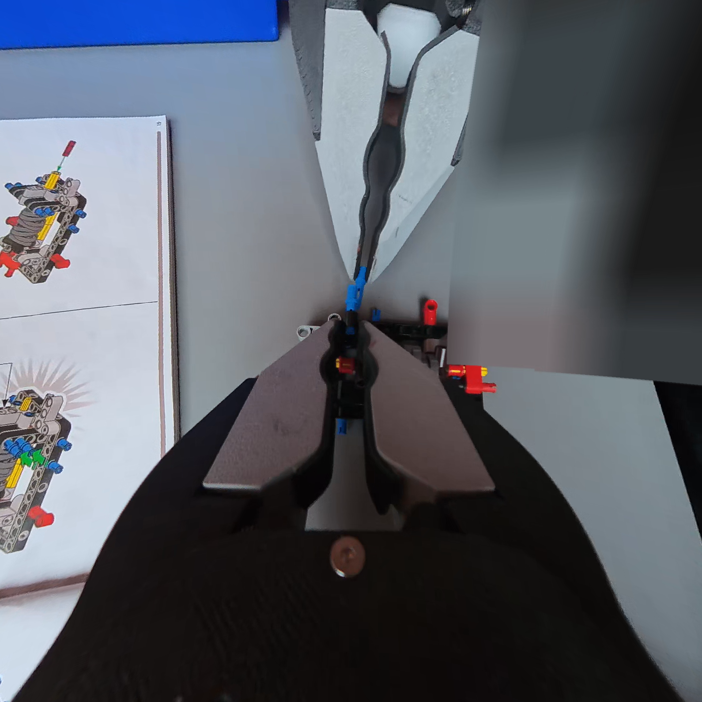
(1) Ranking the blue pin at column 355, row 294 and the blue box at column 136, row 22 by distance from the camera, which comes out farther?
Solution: The blue box.
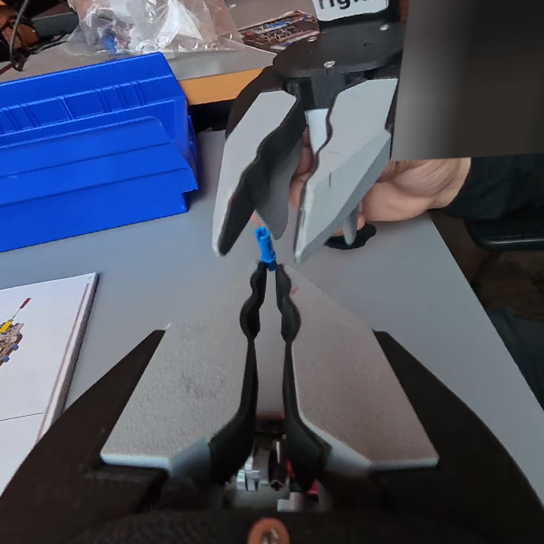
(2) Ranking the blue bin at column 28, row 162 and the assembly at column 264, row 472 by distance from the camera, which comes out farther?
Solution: The blue bin.
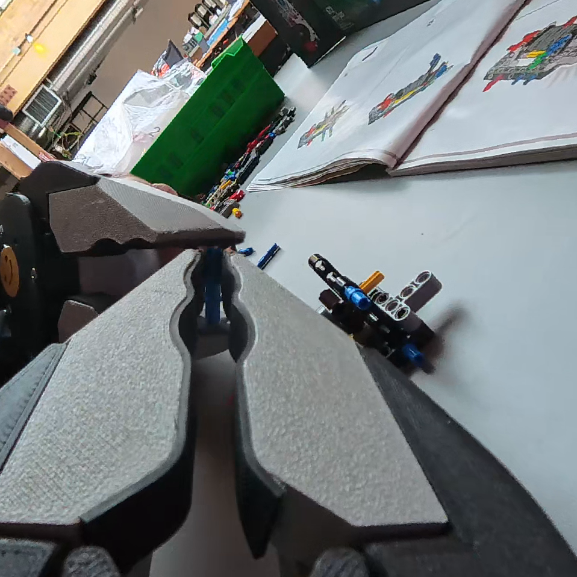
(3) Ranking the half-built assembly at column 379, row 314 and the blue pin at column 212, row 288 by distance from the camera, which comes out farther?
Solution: The half-built assembly.
